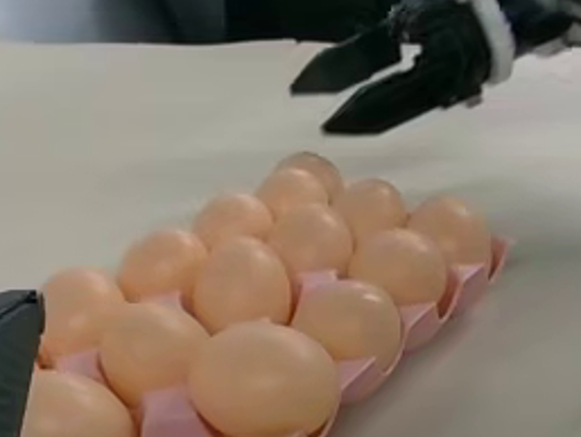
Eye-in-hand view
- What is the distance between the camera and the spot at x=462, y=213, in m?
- 0.376 metres.
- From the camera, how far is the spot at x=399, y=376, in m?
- 0.341 metres.
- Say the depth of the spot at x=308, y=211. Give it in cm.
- 36.7 centimetres.
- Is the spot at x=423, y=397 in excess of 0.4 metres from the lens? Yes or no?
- No.
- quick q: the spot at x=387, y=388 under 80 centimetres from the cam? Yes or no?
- Yes.
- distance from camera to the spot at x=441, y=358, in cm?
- 35.5 centimetres.
